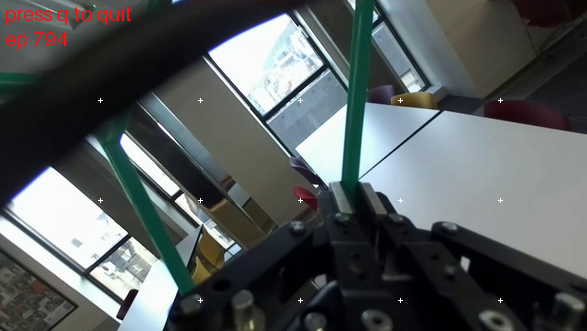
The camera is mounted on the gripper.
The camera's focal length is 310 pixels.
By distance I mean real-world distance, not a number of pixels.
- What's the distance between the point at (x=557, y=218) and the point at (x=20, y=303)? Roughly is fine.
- 5.0 meters.
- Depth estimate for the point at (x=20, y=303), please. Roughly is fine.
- 3.7 meters.
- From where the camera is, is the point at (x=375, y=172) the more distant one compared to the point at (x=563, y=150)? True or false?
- True.
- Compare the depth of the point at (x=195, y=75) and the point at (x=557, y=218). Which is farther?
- The point at (x=195, y=75).
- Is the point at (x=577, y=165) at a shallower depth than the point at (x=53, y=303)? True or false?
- True.
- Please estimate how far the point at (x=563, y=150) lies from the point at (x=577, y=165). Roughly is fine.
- 0.1 meters.
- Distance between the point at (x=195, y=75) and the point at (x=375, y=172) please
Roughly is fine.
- 2.3 meters.
